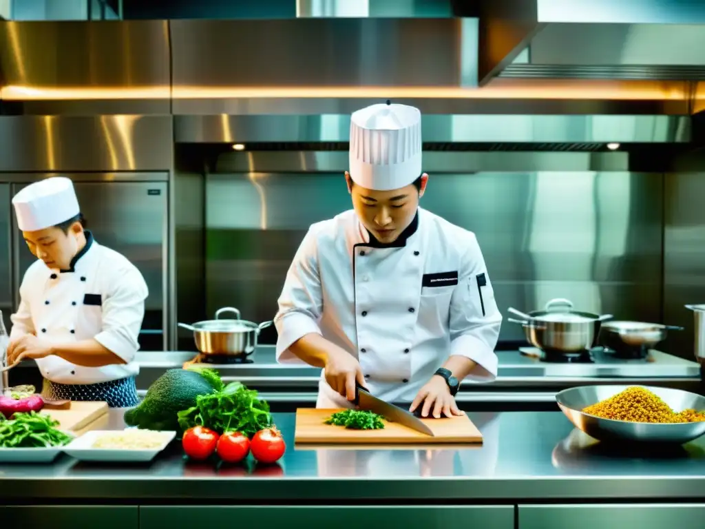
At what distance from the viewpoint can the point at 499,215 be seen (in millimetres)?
4125

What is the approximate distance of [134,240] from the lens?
3615mm

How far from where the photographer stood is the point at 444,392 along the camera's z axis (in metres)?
1.77

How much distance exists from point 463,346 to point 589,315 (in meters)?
1.91

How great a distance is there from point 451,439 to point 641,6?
176 cm

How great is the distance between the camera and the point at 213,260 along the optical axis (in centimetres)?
414

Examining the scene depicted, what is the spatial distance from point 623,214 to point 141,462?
11.4 feet

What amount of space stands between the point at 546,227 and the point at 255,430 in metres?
3.02

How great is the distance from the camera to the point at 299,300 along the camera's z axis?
202 cm

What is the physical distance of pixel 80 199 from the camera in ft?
11.8

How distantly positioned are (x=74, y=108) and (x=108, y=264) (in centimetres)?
165

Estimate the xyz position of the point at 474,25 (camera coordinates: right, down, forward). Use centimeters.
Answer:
(65, -129, 360)

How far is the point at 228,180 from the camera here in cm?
411

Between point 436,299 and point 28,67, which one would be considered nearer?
point 436,299

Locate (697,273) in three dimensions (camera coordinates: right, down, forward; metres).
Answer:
(1.92, 0.05, 3.73)

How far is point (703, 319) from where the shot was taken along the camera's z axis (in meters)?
3.00

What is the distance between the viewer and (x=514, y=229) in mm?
4125

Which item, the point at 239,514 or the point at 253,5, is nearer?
the point at 239,514

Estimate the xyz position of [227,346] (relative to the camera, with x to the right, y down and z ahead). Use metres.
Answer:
(-0.60, 0.39, 3.19)

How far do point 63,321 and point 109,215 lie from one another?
1201 millimetres

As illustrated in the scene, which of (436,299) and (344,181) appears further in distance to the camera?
(344,181)

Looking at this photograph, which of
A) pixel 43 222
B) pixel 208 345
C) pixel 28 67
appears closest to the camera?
pixel 43 222

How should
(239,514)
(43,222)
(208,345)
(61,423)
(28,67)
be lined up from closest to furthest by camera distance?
(239,514) → (61,423) → (43,222) → (208,345) → (28,67)
